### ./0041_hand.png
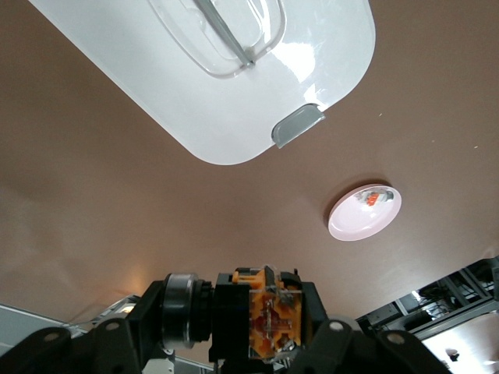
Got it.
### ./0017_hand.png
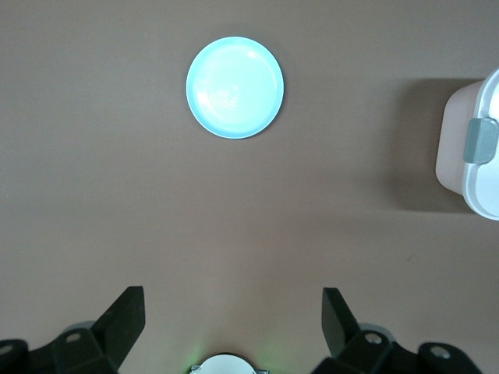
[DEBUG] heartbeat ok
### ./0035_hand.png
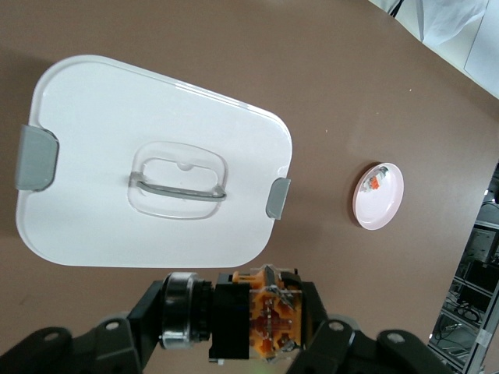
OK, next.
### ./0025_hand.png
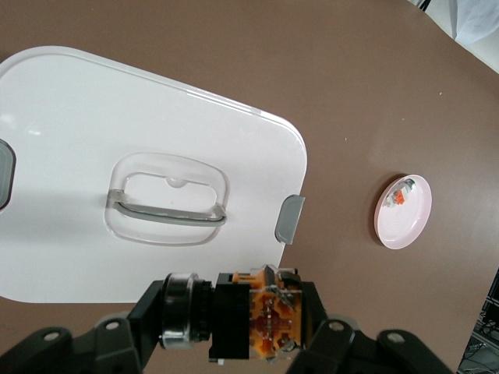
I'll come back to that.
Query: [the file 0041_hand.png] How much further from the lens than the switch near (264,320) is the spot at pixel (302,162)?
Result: 464mm
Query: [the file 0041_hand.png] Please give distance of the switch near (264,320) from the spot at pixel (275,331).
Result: 6mm
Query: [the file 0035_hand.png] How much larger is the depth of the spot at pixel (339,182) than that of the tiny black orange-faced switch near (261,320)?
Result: 604mm
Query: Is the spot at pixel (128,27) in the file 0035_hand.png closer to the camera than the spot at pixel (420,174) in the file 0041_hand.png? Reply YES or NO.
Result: YES
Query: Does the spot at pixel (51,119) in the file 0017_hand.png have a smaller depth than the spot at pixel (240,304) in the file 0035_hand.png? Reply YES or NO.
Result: NO
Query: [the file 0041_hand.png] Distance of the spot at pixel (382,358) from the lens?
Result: 101mm
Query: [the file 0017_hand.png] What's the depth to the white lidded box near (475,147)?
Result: 434mm
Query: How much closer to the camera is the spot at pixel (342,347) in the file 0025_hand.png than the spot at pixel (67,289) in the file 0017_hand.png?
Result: 602mm
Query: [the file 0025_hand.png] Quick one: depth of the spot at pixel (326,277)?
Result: 669mm
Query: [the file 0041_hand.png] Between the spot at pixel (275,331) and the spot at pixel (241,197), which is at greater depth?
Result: the spot at pixel (241,197)
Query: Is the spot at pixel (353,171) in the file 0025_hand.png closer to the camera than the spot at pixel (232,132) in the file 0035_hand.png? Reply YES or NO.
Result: NO
